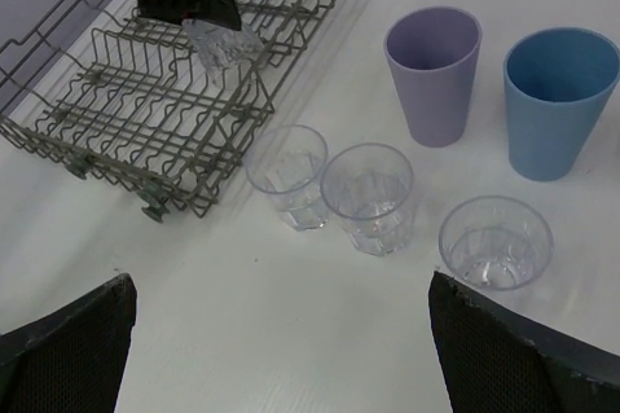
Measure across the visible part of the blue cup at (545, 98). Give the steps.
Physical size ≈ 13.3 cm
Opposite edges: (511, 163), (583, 30)
Size in the image = √((583 - 511)² + (163 - 30)²) = 151 px
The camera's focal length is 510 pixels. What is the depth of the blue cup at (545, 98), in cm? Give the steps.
Distance from the camera = focal length × physical size / size in the image = 510 × 13.3 / 151 = 44.9 cm
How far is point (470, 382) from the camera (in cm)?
11.5
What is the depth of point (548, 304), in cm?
43.7
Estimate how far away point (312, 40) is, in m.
0.696
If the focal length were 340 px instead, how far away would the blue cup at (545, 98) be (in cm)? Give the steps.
Distance from the camera = focal length × physical size / size in the image = 340 × 13.3 / 151 = 29.9 cm
